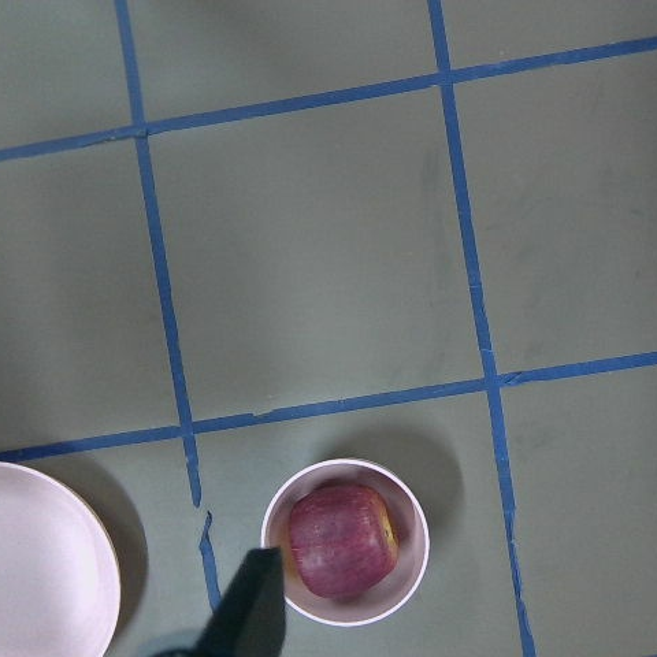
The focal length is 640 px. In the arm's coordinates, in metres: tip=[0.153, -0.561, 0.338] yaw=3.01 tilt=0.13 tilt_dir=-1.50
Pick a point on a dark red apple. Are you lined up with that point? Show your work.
Dark red apple: pixel (342, 537)
Spot straight below the gripper: (457, 414)
Offset right in the image ≈ -0.081 m
Offset up in the image ≈ -0.075 m
Image right, in the arm's axes = (cos(yaw), sin(yaw)) = (cos(3.01), sin(3.01)) = (-0.991, 0.131)
Image up, in the arm's axes = (-sin(yaw), cos(yaw)) = (-0.131, -0.991)
Move = offset right * image right + offset up * image up = -0.081 * (-0.991, 0.131) + (-0.075) * (-0.131, -0.991) = (0.090, 0.064) m
Target = tip + move = (0.153, -0.561) + (0.090, 0.064) = (0.243, -0.497) m
Length of the move = sqrt(0.090^2 + 0.064^2) = 0.110 m
Lined up (within 0.02 m)? 0.110 >= 0.02, so no
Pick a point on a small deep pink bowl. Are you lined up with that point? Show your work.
Small deep pink bowl: pixel (397, 587)
Spot straight below the gripper: (457, 414)
Offset right in the image ≈ -0.046 m
Offset up in the image ≈ -0.121 m
Image right, in the arm's axes = (cos(yaw), sin(yaw)) = (cos(3.01), sin(3.01)) = (-0.991, 0.131)
Image up, in the arm's axes = (-sin(yaw), cos(yaw)) = (-0.131, -0.991)
Move = offset right * image right + offset up * image up = -0.046 * (-0.991, 0.131) + (-0.121) * (-0.131, -0.991) = (0.061, 0.114) m
Target = tip + move = (0.153, -0.561) + (0.061, 0.114) = (0.214, -0.447) m
Length of the move = sqrt(0.061^2 + 0.114^2) = 0.129 m
Lined up (within 0.02 m)? 0.129 >= 0.02, so no
